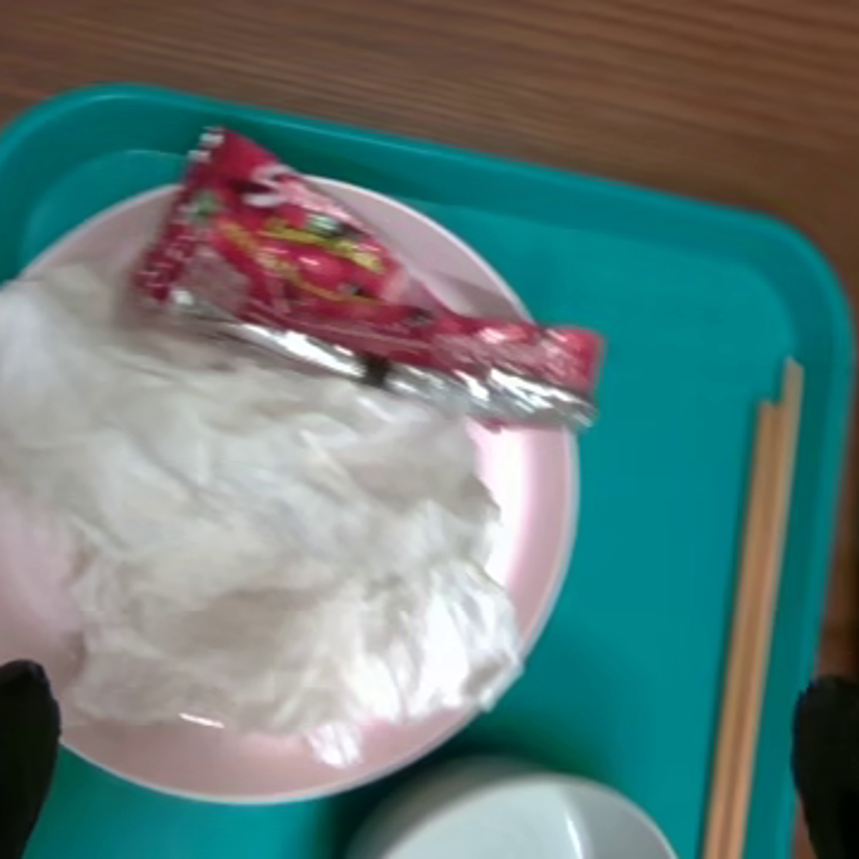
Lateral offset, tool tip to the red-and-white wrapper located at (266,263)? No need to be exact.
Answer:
Left: 42 mm.
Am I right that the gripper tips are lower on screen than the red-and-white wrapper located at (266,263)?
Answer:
Yes.
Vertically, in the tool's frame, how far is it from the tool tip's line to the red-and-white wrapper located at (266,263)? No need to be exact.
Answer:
Up: 22 mm.
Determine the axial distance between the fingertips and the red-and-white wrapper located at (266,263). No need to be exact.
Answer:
133 mm.
